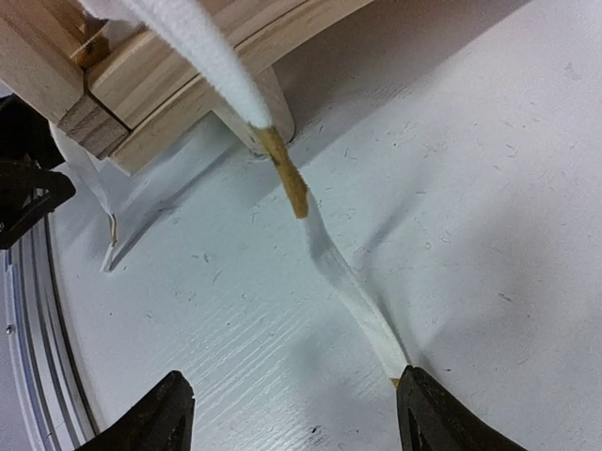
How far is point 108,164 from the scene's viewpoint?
28.6 centimetres

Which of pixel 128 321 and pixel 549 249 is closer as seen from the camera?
pixel 549 249

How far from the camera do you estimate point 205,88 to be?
4.52 inches

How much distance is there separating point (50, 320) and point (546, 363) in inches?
13.63

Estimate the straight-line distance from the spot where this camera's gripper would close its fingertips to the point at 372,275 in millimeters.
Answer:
79

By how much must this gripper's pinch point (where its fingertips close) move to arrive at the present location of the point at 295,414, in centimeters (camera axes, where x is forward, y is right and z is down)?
(4.7, 0.0, 4.1)

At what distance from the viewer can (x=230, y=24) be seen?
111 mm

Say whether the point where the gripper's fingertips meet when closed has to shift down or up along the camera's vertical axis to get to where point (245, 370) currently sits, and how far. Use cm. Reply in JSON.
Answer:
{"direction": "down", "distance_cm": 2.5}

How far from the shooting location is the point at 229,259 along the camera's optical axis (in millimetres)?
190

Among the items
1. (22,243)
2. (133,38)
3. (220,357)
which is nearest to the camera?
(133,38)

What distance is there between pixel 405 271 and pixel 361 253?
0.025 metres

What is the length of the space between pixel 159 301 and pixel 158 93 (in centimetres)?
13.8

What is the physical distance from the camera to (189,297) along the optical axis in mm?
189

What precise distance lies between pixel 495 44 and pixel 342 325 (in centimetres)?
23.3

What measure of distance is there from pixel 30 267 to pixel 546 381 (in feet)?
1.389

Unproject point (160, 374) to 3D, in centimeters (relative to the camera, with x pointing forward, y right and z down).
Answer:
(17.4, -8.3, 9.1)

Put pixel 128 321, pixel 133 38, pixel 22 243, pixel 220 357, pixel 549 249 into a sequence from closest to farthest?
pixel 133 38 < pixel 549 249 < pixel 220 357 < pixel 128 321 < pixel 22 243

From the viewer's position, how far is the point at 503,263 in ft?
0.446

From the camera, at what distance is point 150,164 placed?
0.257 m

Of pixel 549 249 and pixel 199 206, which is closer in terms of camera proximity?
pixel 549 249

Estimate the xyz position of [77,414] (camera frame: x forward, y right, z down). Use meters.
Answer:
(0.171, -0.158, 0.137)

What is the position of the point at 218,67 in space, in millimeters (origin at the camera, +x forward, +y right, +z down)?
(57, -15, -31)

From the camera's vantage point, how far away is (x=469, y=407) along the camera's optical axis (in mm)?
115

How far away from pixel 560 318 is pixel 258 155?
205 mm

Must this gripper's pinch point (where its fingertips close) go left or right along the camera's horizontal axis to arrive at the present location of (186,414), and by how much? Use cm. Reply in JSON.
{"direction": "left", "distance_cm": 3.7}

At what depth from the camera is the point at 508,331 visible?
0.123 metres

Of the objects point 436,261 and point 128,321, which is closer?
point 436,261
